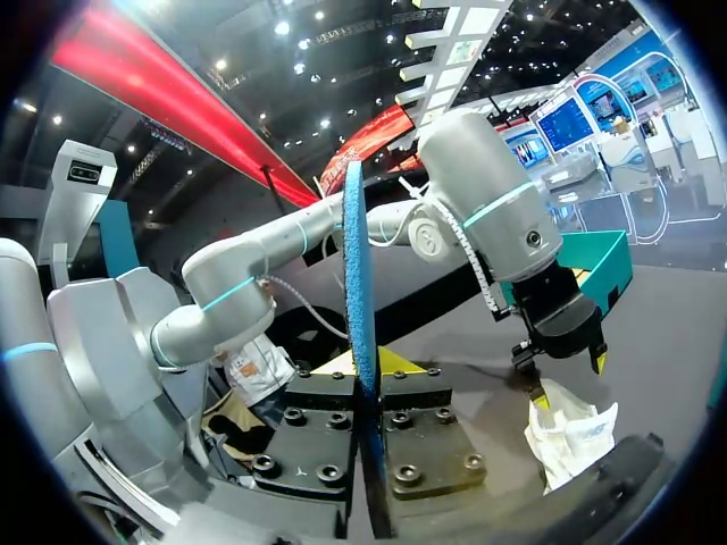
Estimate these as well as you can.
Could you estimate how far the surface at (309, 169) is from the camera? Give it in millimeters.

The depth is 6932 millimeters.

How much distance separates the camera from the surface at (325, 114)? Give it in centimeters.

Looks like 568.0 centimeters.

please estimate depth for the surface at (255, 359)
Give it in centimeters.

It's 117.5 centimeters away.

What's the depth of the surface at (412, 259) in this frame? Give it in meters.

2.688 meters from the camera.

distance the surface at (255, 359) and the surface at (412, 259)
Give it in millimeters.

~1979 millimeters

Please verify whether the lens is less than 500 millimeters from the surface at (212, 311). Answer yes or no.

yes

